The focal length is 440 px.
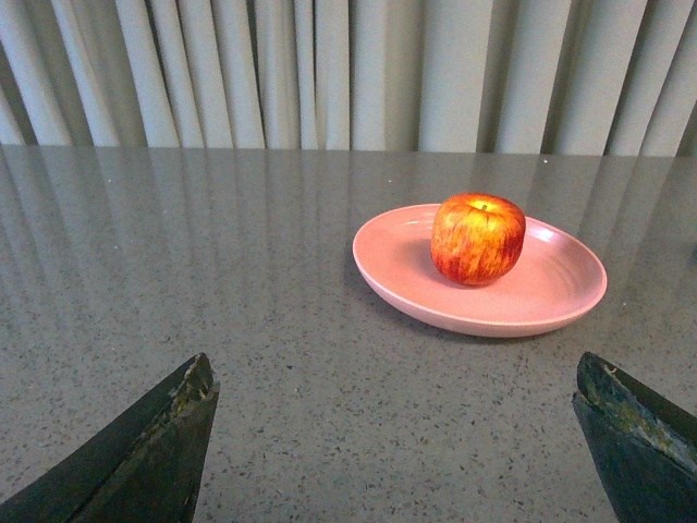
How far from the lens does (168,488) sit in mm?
79

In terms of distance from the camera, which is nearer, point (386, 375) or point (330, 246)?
point (386, 375)

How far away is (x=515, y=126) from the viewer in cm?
69.7

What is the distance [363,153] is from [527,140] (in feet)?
0.88

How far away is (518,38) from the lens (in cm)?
63.4

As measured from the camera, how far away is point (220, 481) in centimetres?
20.0

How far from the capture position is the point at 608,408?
86mm

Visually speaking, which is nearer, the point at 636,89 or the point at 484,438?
the point at 484,438

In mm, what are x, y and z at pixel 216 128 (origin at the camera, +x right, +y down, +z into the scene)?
(-213, -226, 699)

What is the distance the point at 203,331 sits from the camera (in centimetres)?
29.7

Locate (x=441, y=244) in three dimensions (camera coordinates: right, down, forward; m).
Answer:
(0.070, -0.017, 0.326)

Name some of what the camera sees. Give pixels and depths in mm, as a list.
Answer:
- plate (543, 294): 337 mm

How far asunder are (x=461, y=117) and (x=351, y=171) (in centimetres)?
21.2

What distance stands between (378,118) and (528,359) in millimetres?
512

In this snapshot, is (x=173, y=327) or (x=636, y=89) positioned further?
(x=636, y=89)

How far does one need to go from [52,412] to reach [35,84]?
650mm

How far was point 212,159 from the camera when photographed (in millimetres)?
661

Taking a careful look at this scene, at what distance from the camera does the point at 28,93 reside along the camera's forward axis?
0.67 metres
